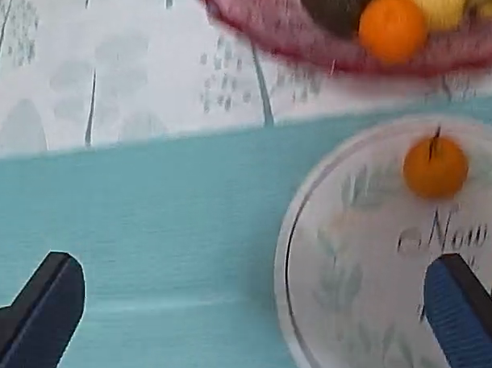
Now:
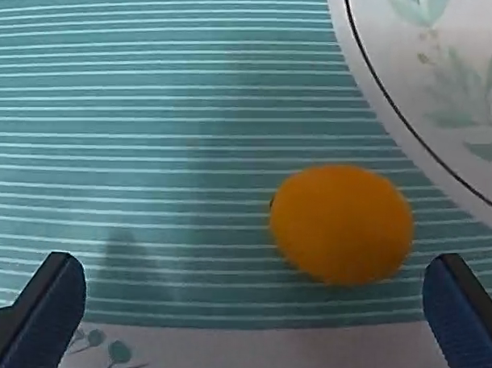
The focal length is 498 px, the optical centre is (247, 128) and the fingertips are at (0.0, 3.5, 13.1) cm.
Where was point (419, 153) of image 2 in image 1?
out of view
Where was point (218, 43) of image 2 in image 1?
[205, 345]
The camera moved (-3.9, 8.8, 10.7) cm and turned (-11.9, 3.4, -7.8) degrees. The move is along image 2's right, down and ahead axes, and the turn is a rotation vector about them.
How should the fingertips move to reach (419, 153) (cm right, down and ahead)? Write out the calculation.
Match in image 1: out of view, so can't triangulate
Depth ~ 15.1 cm
Right of the camera ~ 5.5 cm
Down from the camera ~ 0.8 cm
From the fingertips = (right, down, depth) - fingertips = (5.5, 0.8, 15.1) - (0.0, 3.5, 13.1) = (5.5, -2.7, 2.0) cm
Would closing now pinch that exact spot? no
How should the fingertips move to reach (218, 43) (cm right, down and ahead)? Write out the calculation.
Match in image 1: (205, 345)
Lens distortion: too large to triangulate
Depth ~ 16.5 cm
Right of the camera = (x - centre x) * depth / focal length = (218 - 247) * 16.5 / 498 = -1.0 cm
Down from the camera = (y - centre y) * depth / focal length = (43 - 128) * 16.5 / 498 = -2.8 cm
From the fingertips = (right, down, depth) - fingertips = (-1.0, -2.8, 16.5) - (0.0, 3.5, 13.1) = (-1.0, -6.3, 3.4) cm
Would closing now pinch that exact spot? no
